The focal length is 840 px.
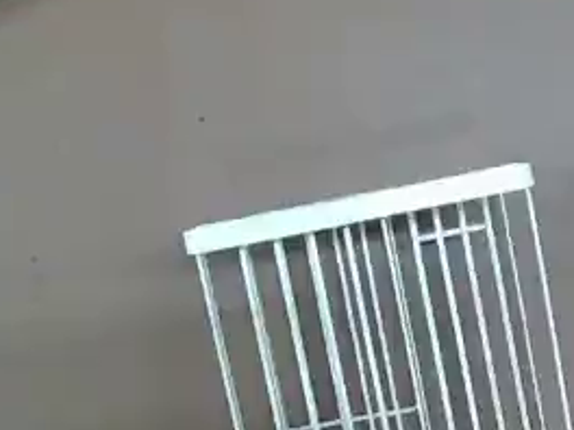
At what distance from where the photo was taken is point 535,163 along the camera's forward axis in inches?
22.67

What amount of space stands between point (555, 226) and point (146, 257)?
290 mm

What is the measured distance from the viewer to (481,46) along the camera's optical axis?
0.579 m

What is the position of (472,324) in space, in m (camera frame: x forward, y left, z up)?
(0.584, -0.132, -0.078)

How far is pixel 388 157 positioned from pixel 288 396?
18.5 centimetres

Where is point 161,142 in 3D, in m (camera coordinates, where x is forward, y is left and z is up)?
(0.613, 0.085, 0.050)

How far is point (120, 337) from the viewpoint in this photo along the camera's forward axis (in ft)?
2.040

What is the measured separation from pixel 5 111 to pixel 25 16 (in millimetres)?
67

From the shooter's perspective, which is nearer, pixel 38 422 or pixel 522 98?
pixel 522 98

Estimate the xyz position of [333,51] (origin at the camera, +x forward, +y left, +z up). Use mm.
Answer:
(594, -34, 113)

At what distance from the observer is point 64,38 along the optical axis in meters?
0.621

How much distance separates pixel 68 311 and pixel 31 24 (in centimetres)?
20.2

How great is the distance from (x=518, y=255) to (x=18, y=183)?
0.356 metres

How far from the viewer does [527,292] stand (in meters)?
0.579

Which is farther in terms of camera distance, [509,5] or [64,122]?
[64,122]

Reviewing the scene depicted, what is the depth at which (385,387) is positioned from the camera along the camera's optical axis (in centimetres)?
59.4

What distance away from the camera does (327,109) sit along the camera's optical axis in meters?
0.596

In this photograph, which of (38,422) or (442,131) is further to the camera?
(38,422)

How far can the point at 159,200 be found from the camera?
61.5 cm

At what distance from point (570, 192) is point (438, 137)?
101mm

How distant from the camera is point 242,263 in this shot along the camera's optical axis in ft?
1.922
